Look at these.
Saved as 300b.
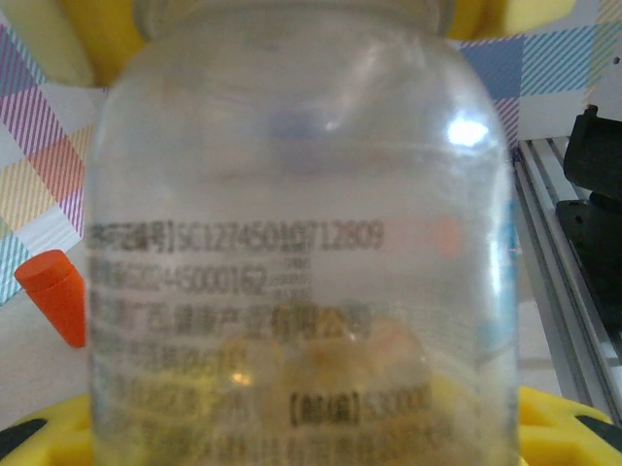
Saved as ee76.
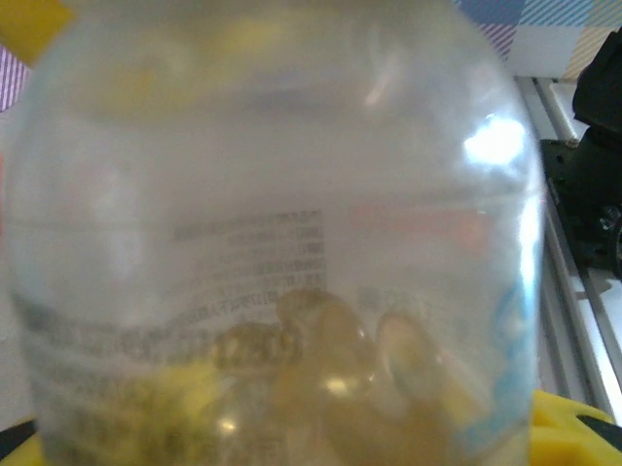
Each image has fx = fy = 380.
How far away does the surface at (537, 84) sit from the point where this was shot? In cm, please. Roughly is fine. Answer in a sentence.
The camera is separated from the surface at (537, 84) by 59 cm.
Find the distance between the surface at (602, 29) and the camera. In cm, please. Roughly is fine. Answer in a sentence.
The camera is separated from the surface at (602, 29) by 55 cm.
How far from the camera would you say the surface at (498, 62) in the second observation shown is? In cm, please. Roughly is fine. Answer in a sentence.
From the lens, the surface at (498, 62) in the second observation shown is about 59 cm away.
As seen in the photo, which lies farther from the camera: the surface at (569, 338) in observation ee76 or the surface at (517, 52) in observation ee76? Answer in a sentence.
Of the surface at (569, 338) in observation ee76 and the surface at (517, 52) in observation ee76, the more distant from the viewpoint is the surface at (517, 52) in observation ee76.
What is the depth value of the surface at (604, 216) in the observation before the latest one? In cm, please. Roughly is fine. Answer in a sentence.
In camera coordinates, the surface at (604, 216) in the observation before the latest one has a depth of 35 cm.
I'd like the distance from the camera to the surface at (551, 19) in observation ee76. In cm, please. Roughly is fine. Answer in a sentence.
From where the picture was taken, the surface at (551, 19) in observation ee76 is about 55 cm away.
